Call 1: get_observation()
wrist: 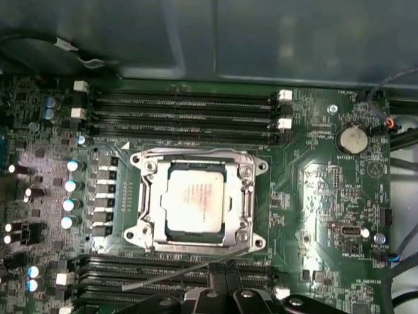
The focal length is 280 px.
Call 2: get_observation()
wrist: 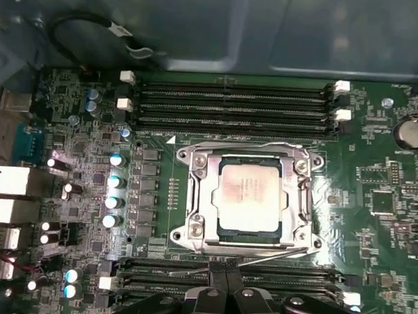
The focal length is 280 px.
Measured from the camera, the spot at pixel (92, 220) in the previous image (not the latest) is 205 mm away.
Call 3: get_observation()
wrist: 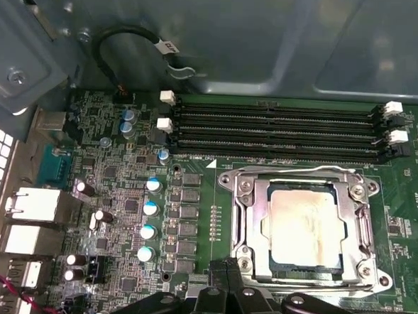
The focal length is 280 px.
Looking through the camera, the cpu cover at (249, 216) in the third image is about 168 mm away.
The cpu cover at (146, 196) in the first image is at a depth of 203 mm.
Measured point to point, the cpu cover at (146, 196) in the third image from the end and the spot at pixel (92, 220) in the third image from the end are 45 mm apart.
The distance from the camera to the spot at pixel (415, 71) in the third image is 172 mm.
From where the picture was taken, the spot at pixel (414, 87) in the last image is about 186 mm away.
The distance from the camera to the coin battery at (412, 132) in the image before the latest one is 196 mm.
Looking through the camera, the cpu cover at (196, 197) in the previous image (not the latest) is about 188 mm away.
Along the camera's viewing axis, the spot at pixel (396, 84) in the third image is 185 mm out.
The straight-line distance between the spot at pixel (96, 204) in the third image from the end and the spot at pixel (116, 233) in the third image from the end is 26 mm.
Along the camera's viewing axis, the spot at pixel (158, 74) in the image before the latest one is 210 mm out.
